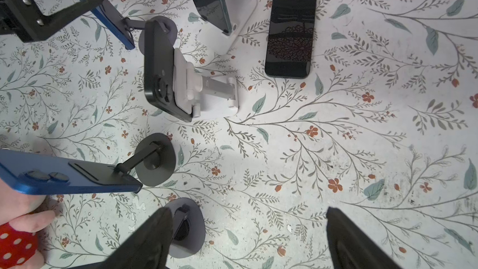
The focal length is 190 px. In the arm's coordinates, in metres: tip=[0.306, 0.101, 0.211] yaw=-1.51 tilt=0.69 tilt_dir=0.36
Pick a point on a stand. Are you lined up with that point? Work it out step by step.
Stand: at (240, 1)
Spot straight below the gripper: (279, 172)
Gap right in the picture: about -0.056 m
Gap up in the picture: about 0.270 m
Picture right, in the arm's axes = (cos(yaw), sin(yaw)) = (cos(-1.51), sin(-1.51)) = (0.061, -0.998)
Picture up, in the arm's axes = (-sin(yaw), cos(yaw)) = (0.998, 0.061)
Move = gap right * picture right + gap up * picture up = -0.056 * (0.061, -0.998) + 0.270 * (0.998, 0.061) = (0.266, 0.072) m
Goal = tip + move = (0.306, 0.101) + (0.266, 0.072) = (0.572, 0.173) m
Distance to move = sqrt(0.266^2 + 0.072^2) = 0.276 m
Lined up (within 0.02 m)? 0.276 >= 0.02, so no
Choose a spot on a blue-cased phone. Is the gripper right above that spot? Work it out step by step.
Blue-cased phone: at (34, 174)
Spot straight below the gripper: (279, 172)
Gap right in the picture: about -0.199 m
Gap up in the picture: about 0.013 m
Picture right, in the arm's axes = (cos(yaw), sin(yaw)) = (cos(-1.51), sin(-1.51)) = (0.061, -0.998)
Picture up, in the arm's axes = (-sin(yaw), cos(yaw)) = (0.998, 0.061)
Move = gap right * picture right + gap up * picture up = -0.199 * (0.061, -0.998) + 0.013 * (0.998, 0.061) = (0.001, 0.199) m
Goal = tip + move = (0.306, 0.101) + (0.001, 0.199) = (0.307, 0.300) m
Distance to move = sqrt(0.001^2 + 0.199^2) = 0.199 m
Lined up (within 0.02 m)? 0.199 >= 0.02, so no
